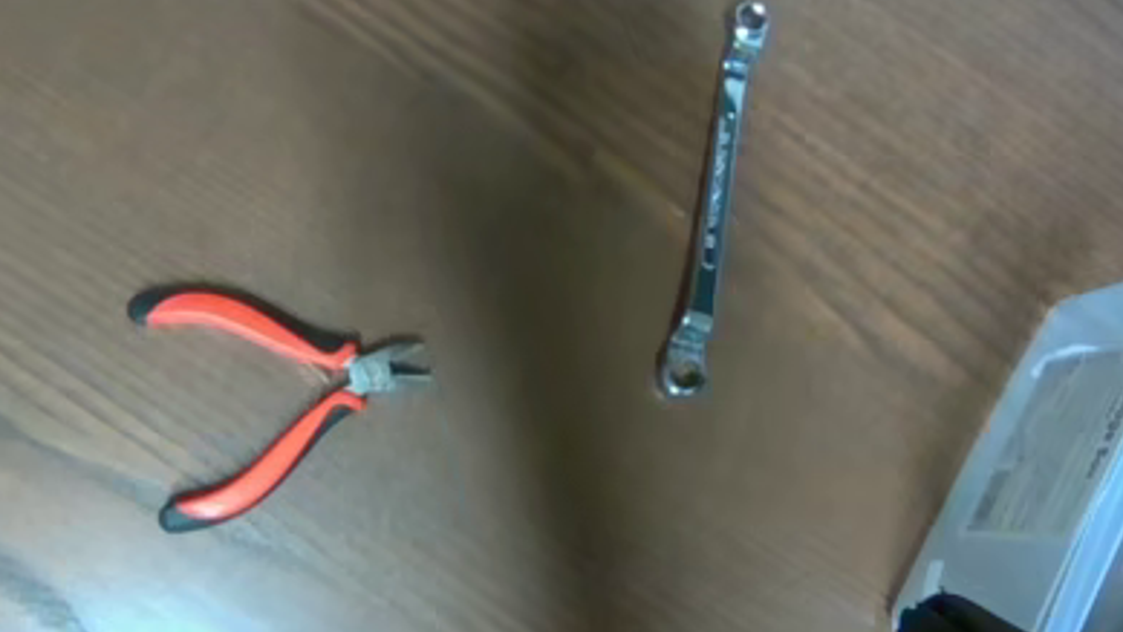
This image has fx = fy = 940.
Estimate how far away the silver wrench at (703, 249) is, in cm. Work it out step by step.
Actual span ≈ 17.0 cm
Edge pixels: (678, 395), (748, 0)
Span in the image = √((748 - 678)² + (395 - 0)²) = 401 px
Distance from the camera = focal length × actual span / span in the image = 940 × 17.0 / 401 = 39.9 cm
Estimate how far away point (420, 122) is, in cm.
37.0
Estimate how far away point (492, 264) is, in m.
0.365
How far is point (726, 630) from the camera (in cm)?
35.6
